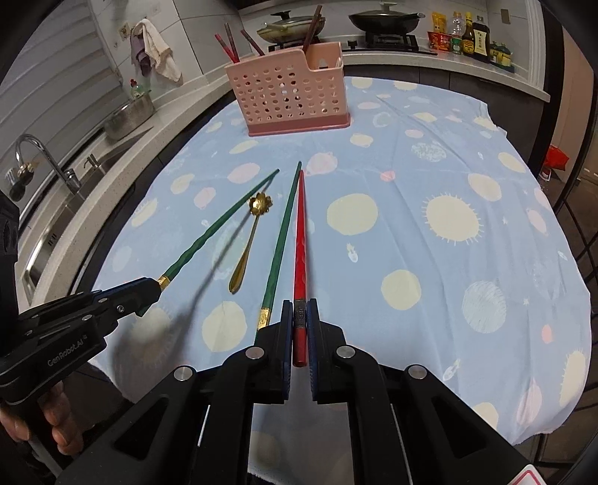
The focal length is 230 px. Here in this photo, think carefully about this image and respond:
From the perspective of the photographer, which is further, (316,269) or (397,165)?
(397,165)

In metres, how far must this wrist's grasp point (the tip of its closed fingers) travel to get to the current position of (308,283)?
0.062

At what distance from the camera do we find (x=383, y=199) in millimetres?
227

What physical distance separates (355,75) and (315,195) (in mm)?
690

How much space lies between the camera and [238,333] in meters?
0.176

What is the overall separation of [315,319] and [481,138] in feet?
1.327

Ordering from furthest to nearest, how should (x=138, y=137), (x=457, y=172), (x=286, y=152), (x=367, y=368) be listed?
1. (x=138, y=137)
2. (x=286, y=152)
3. (x=457, y=172)
4. (x=367, y=368)

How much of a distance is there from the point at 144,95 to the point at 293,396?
1036 millimetres

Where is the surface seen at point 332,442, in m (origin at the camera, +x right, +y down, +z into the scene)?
(0.022, 0.128, 0.114)

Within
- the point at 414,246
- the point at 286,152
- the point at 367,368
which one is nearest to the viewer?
the point at 367,368

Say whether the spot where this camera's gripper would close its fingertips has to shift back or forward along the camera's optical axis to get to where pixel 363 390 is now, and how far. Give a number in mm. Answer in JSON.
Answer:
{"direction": "back", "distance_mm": 75}

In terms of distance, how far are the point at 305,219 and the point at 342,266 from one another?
0.067 meters

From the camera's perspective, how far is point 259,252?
0.723 ft

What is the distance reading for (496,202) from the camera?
7.58 inches

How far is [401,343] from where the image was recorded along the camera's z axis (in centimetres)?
14.6

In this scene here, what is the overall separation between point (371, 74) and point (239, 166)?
65.9 cm

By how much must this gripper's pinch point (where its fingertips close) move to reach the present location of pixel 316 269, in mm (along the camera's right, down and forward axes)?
(12, -21, 68)

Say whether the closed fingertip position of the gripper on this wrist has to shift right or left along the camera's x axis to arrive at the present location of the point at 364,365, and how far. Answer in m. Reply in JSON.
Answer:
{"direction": "right", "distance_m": 0.019}

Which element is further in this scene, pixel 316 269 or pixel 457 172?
pixel 457 172

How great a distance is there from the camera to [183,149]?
42.7 cm

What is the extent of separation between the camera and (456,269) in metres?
0.166

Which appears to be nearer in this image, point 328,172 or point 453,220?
point 453,220

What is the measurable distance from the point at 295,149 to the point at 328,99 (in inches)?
3.92

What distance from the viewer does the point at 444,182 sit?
0.224 metres

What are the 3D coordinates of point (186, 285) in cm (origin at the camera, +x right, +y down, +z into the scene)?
(-11.7, 3.6, 21.6)

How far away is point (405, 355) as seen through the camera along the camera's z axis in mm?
140

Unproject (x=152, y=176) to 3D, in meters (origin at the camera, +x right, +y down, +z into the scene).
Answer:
(-0.342, -0.173, 0.437)
